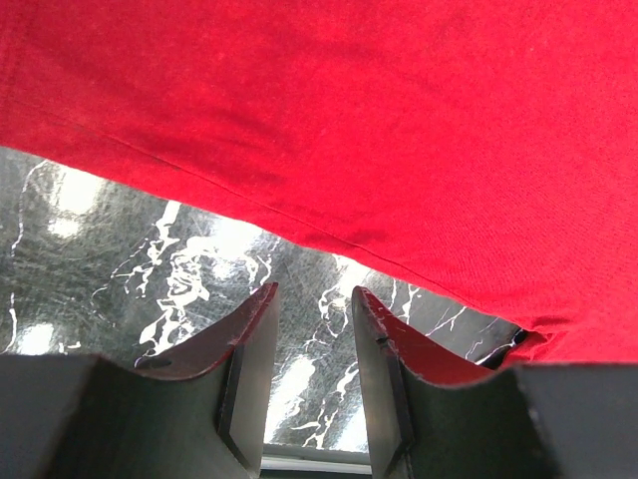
Pixel <531, 230> vs pixel <291, 201>: is the first one nearer the camera?
nope
Find the distance between pixel <391, 91> and the camera.
19.7cm
Please tell me whether pixel <290, 332> or pixel <330, 450> is farther from the camera.
pixel <330, 450>
What distance is pixel <457, 54> from the camera at?
19.6cm
How far off is pixel <230, 255> from whoever took this picture?
22.0cm
